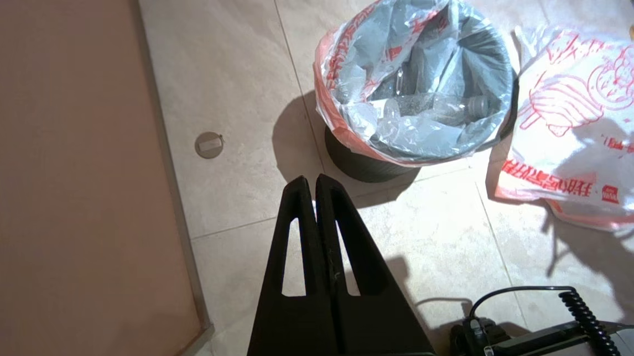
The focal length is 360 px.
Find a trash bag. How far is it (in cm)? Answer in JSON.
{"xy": [414, 72], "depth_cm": 57.9}
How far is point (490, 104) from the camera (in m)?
0.502
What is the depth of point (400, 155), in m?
0.477
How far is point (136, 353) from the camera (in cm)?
37.8
